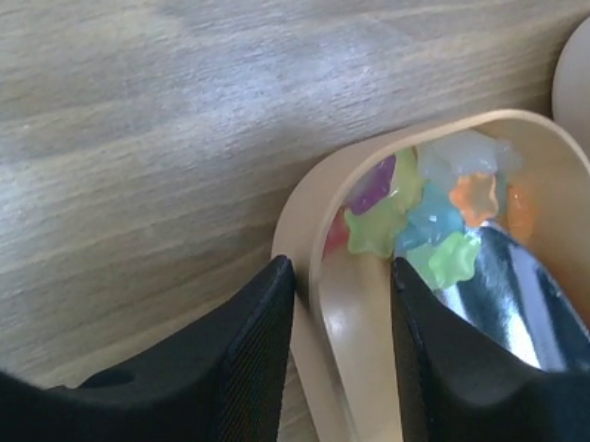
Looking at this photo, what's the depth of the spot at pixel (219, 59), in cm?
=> Roughly 17.3 cm.
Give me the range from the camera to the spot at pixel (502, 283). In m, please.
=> Roughly 0.183 m.
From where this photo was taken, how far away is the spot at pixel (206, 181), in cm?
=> Roughly 17.6 cm.
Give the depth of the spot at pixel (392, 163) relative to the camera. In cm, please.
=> Roughly 17.7 cm.
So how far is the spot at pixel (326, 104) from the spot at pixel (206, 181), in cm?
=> Roughly 4.5 cm.
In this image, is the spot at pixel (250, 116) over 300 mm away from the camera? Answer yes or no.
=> No.
